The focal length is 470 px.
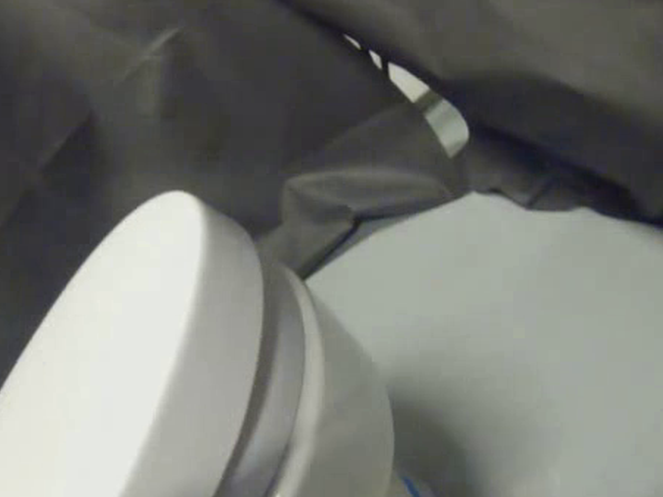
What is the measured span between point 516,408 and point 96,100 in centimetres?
92.9

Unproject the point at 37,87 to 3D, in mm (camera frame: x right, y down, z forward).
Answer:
(-525, -402, 745)

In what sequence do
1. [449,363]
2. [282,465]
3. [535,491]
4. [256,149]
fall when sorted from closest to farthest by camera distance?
[282,465]
[535,491]
[449,363]
[256,149]

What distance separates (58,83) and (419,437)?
0.942 meters

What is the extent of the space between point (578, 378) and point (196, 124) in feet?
2.759

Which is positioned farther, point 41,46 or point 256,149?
point 256,149

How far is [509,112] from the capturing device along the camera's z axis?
581mm

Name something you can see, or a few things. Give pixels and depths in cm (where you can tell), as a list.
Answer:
- toilet lid (112, 409)
- black cloth wall (91, 86): 80.1 cm

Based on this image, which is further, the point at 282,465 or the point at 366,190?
the point at 366,190

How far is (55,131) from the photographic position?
0.793 m

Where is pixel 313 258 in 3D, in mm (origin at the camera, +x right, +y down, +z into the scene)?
(-41, 25, 1105)

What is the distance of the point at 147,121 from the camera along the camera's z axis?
877mm

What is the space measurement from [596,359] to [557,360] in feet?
0.184

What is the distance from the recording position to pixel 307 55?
91.0 centimetres

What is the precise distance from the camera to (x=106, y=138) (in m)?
0.853

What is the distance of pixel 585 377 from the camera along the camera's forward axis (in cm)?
50.7

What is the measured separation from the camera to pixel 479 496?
17.95 inches

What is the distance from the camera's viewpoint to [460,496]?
47.0cm
